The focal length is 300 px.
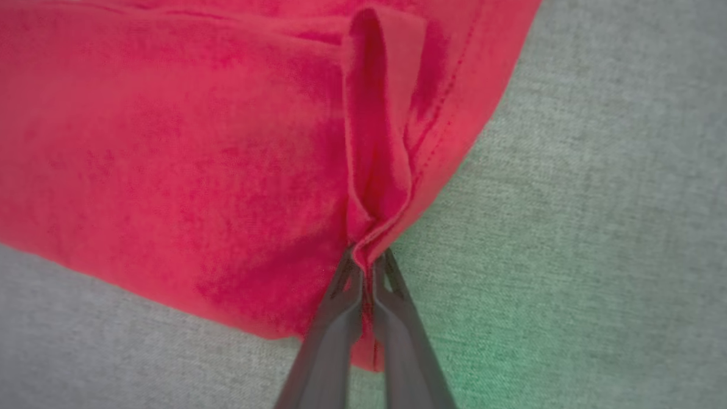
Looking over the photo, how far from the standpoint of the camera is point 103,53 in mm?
89

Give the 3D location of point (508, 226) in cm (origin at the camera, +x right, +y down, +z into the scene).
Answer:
(4.7, 0.7, 9.6)

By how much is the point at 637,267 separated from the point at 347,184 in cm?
9.8

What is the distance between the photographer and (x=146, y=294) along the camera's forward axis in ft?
0.322

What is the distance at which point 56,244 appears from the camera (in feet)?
0.316

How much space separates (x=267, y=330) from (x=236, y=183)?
4.7 centimetres

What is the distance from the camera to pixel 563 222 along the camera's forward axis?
0.312 ft

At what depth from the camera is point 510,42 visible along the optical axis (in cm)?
8.4

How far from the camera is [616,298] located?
3.76 inches

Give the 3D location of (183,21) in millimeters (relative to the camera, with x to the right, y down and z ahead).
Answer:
(-53, -54, 85)

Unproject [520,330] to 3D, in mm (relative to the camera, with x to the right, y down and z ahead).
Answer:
(52, 42, 98)

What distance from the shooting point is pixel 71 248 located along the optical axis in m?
0.096

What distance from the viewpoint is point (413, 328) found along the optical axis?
0.066 metres

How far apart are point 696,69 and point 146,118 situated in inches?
7.00

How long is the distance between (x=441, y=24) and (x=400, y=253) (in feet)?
0.231

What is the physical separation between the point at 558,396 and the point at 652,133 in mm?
93

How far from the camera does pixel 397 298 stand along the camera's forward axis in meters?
0.074

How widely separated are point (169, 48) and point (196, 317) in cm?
8.8
